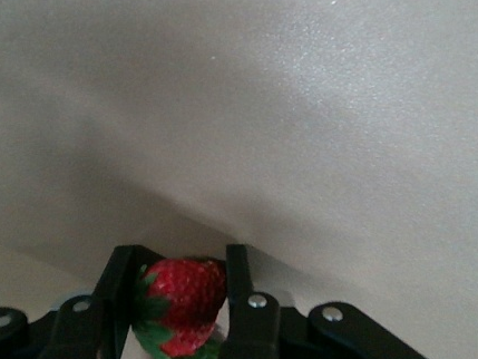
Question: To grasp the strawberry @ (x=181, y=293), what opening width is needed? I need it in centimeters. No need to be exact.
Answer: 3 cm

